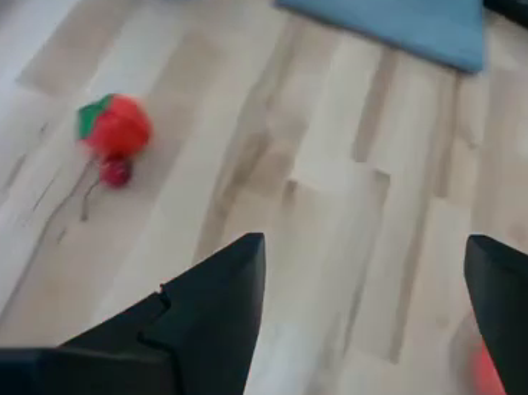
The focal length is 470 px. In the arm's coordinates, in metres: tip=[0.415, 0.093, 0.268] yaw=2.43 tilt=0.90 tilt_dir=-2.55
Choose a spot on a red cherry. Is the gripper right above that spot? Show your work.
Red cherry: pixel (117, 165)
Spot straight below the gripper: (222, 371)
Offset right in the picture ≈ -0.093 m
Offset up in the picture ≈ 0.130 m
Picture right, in the arm's axes = (cos(yaw), sin(yaw)) = (cos(2.43), sin(2.43)) = (-0.757, 0.653)
Picture up, in the arm's axes = (-sin(yaw), cos(yaw)) = (-0.653, -0.757)
Move = offset right × picture right + offset up × picture up = -0.093 × (-0.757, 0.653) + 0.130 × (-0.653, -0.757) = (-0.014, -0.159) m
Goal = tip + move = (0.415, 0.093) + (-0.014, -0.159) = (0.401, -0.066) m
Length of the move = √((-0.014)² + (-0.159)²) = 0.160 m
Lined up (within 0.02 m)? 0.160 ≥ 0.02, so no
